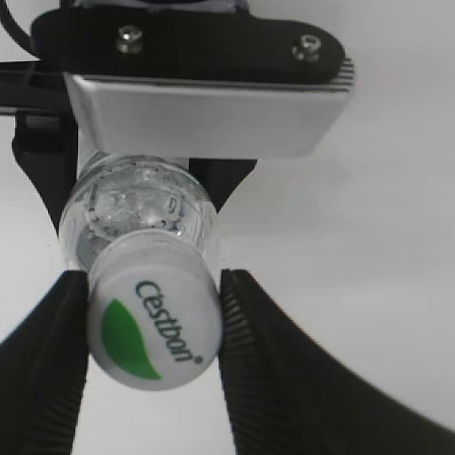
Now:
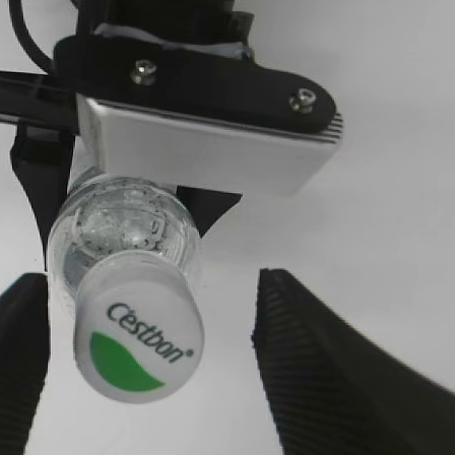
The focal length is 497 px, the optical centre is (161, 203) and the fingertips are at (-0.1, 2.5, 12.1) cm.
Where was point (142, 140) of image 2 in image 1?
[135, 111]
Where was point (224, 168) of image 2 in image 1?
[230, 132]
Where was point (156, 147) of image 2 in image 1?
[151, 117]
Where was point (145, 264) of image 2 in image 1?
[157, 245]
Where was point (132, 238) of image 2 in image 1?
[148, 219]
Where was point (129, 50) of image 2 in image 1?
[111, 18]
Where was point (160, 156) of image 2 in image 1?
[156, 127]
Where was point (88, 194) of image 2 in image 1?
[95, 177]
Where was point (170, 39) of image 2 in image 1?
[155, 1]
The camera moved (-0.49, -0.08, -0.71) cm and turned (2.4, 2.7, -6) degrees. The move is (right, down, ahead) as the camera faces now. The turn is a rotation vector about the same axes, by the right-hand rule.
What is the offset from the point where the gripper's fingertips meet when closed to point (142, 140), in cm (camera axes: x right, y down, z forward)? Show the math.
Match in image 1: (135, 111)
Lens distortion: small
Without the rotation = (135, 111) rotated by (-2.4, -2.7, 6) degrees = (120, 129)
Disparity in x = 120 - 142 = -22 px
Pixels from centre = 120 - 161 = -41 px
Depth = (focal length * move right - pixels from centre * move ahead) / disparity = (497 * (-0.49) - (-41) * (-0.71)) / (-22) = (-243.53 - 29.11) / (-22) = -272.64 / (-22) = 12.4 cm
Right of the camera = (x - centre x) * depth / focal length = (142 - 161) * 12.4 / 497 = -0.5 cm
Down from the camera = (y - centre y) * depth / focal length = (140 - 203) * 12.4 / 497 = -1.6 cm
Offset = (right, down, depth) - fingertips = (-0.5, -1.6, 12.4) - (-0.1, 2.5, 12.1) = (-0.4, -4.1, 0.3) cm
Between the fingers? no
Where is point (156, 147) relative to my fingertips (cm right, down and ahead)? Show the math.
Match in image 1: (151, 117)
Lens distortion: small
Without the rotation = (151, 117) rotated by (-2.4, -2.7, 6) degrees = (136, 136)
Disparity in x = 136 - 156 = -20 px
Pixels from centre = 136 - 161 = -25 px
Depth = (focal length * move right - pixels from centre * move ahead) / disparity = (497 * (-0.49) - (-25) * (-0.71)) / (-20) = (-243.53 - 17.75) / (-20) = -261.28 / (-20) = 13.1 cm
Right of the camera = (x - centre x) * depth / focal length = (156 - 161) * 13.1 / 497 = -0.1 cm
Down from the camera = (y - centre y) * depth / focal length = (147 - 203) * 13.1 / 497 = -1.5 cm
Offset = (right, down, depth) - fingertips = (-0.1, -1.5, 13.1) - (-0.1, 2.5, 12.1) = (0.0, -4.0, 1.0) cm
Between the fingers? no
